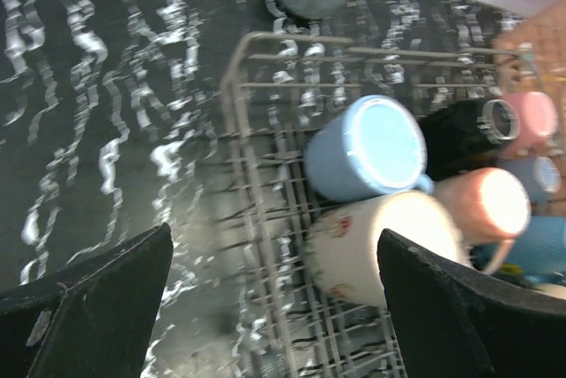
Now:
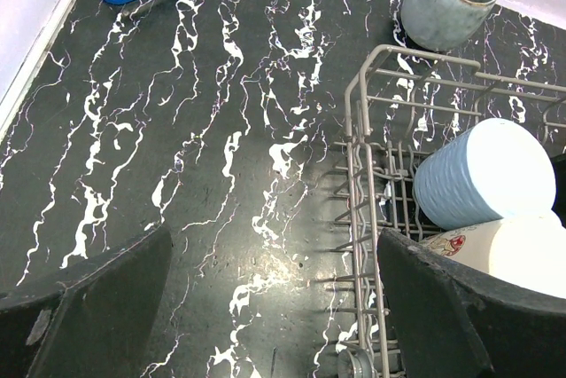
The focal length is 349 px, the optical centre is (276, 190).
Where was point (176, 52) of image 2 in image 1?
[14, 54]
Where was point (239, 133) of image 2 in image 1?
[117, 140]
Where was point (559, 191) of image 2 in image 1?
[431, 150]
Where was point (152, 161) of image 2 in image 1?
[17, 191]
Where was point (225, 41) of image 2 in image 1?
[77, 32]
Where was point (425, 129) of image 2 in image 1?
[313, 103]
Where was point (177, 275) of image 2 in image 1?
hidden
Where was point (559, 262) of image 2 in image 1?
[427, 230]
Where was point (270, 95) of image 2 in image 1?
[145, 91]
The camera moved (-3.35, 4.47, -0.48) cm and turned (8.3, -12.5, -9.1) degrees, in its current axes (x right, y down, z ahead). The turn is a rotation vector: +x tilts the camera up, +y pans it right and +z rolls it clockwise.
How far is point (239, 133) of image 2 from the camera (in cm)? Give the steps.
In image 1: (117, 140)
Lens distortion: small
With the camera's turn undone = (117, 140) rotated by (-8.3, 12.5, 9.1) degrees = (208, 176)
Disparity in y = 176 - 133 = 43 px
Pixels from centre = 176 - 190 = -14 px
Depth = (focal length * move down - pixels from centre * move ahead) / disparity = (349 * 4.47 - (-14) * (-0.48)) / 43 = (1560.03 - 6.72) / 43 = 1553.31 / 43 = 36.1 cm
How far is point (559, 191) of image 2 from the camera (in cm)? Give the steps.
In image 1: (431, 150)
Lens distortion: small
With the camera's turn undone = (431, 150) rotated by (-8.3, 12.5, 9.1) degrees = (534, 234)
Disparity in y = 234 - 191 = 43 px
Pixels from centre = 234 - 190 = 44 px
Depth = (focal length * move down - pixels from centre * move ahead) / disparity = (349 * 4.47 - 44 * (-0.48)) / 43 = (1560.03 - (-21.12)) / 43 = 1581.15 / 43 = 36.8 cm
